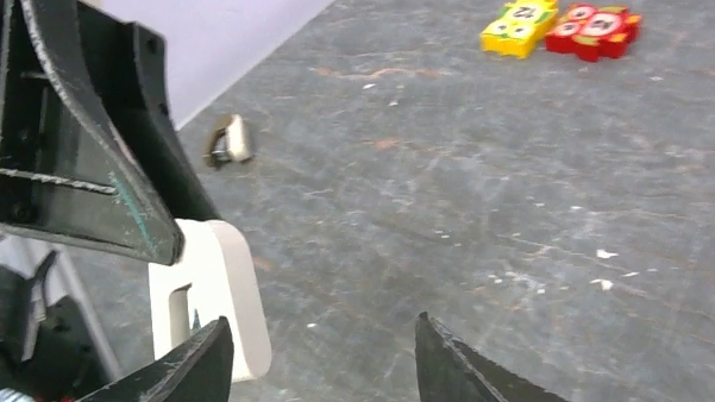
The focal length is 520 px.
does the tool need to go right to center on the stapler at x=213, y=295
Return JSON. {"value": false}
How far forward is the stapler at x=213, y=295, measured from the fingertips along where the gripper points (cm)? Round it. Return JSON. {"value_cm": 3}
